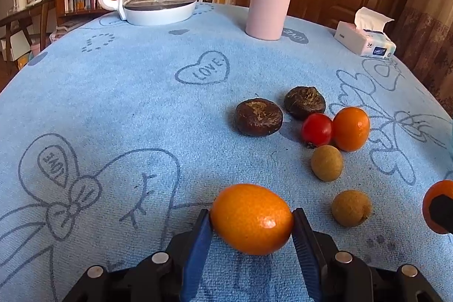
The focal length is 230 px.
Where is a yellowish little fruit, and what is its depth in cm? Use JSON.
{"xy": [326, 158], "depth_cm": 15.9}
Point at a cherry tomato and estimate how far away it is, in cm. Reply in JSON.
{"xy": [316, 130], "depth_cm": 18.0}
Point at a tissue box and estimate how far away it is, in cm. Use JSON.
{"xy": [365, 43], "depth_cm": 37.2}
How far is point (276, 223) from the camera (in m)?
0.103
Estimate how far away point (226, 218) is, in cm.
10.3
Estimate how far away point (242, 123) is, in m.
0.173
